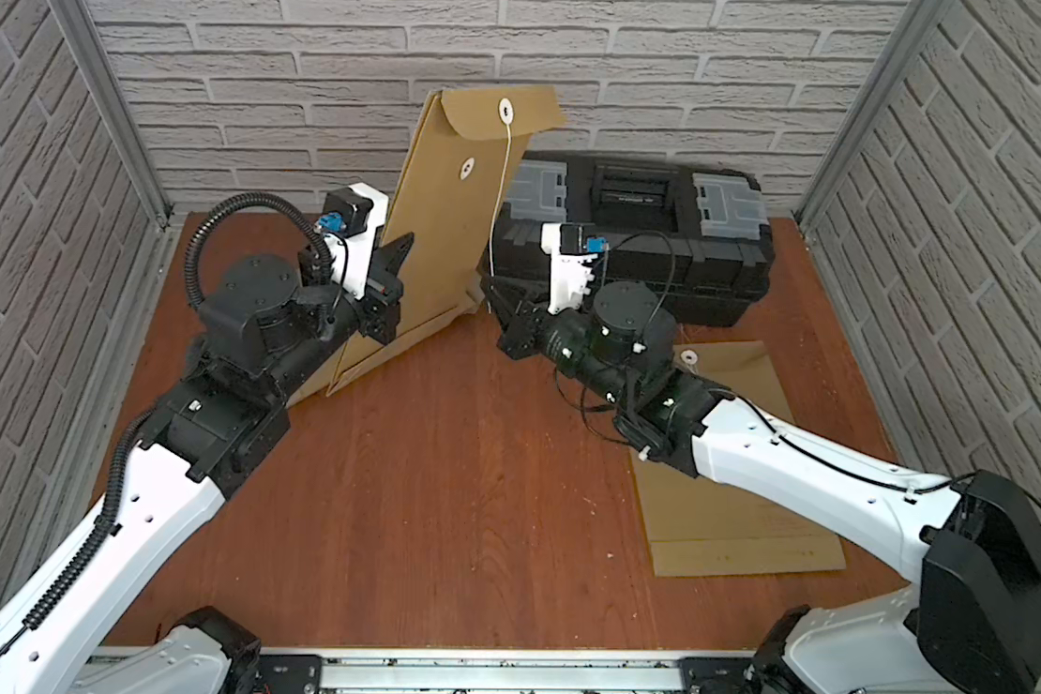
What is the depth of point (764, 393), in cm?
99.5
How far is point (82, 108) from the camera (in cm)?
101.7
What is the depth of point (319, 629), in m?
0.803
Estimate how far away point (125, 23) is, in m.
0.994
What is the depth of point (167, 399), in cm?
51.7
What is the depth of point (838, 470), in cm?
50.1
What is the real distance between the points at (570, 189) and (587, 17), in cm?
25.0
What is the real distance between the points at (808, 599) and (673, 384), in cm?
42.0
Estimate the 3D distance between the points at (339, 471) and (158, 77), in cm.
67.0
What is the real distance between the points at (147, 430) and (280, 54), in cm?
71.3
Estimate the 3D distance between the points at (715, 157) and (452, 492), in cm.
73.2
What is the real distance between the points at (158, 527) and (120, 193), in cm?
84.5
